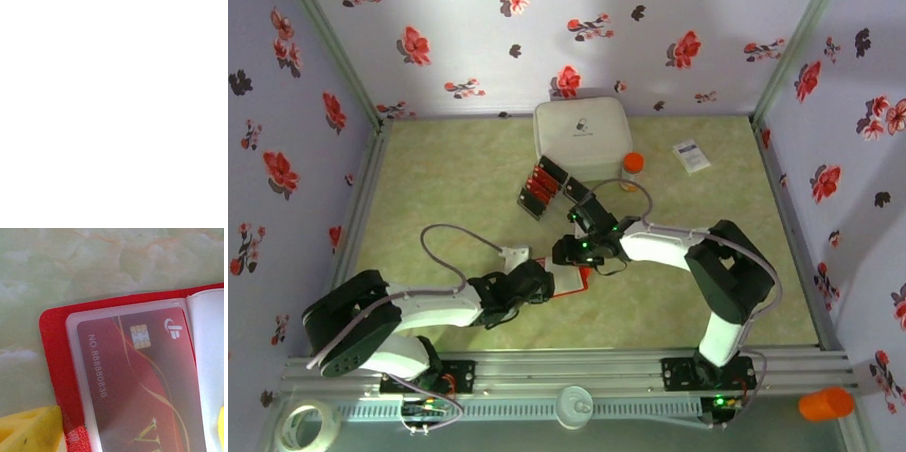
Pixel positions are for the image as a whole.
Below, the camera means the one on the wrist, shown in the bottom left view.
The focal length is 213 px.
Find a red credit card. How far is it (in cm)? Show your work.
Location: (137, 392)
Endpoints: (82, 399), (197, 381)
Span in pixels = sqrt((197 - 82)**2 + (399 - 381)**2) = 116 px
Real span ~ 5.5 cm
Distance = focal length * real span / span in pixels = 213 * 5.5 / 116 = 10.1 cm
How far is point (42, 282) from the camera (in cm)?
10.4
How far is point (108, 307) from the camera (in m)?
0.101
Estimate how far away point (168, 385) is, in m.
0.100
